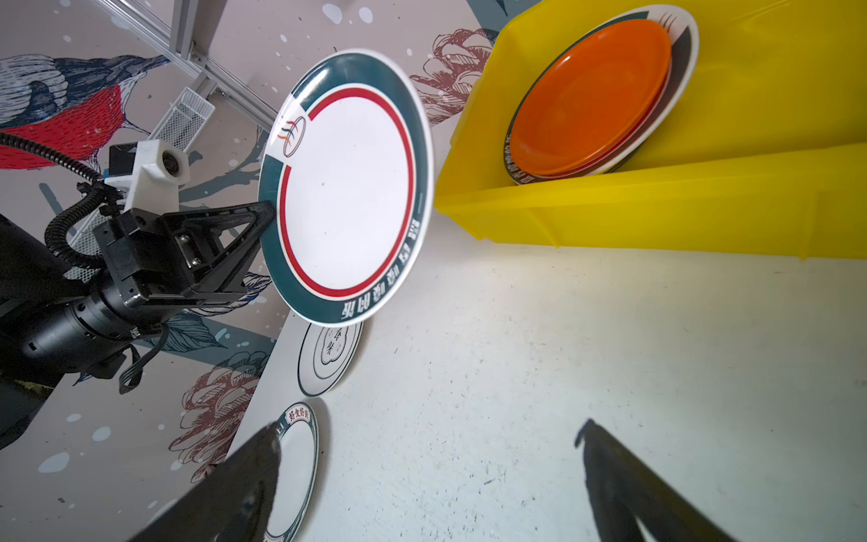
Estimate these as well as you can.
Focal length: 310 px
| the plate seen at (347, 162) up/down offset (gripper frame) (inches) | 2 up |
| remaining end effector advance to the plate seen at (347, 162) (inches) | 6 |
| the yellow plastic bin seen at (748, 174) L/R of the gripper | right |
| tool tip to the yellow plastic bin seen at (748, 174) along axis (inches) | 3 |
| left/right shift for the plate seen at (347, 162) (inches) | 2 left |
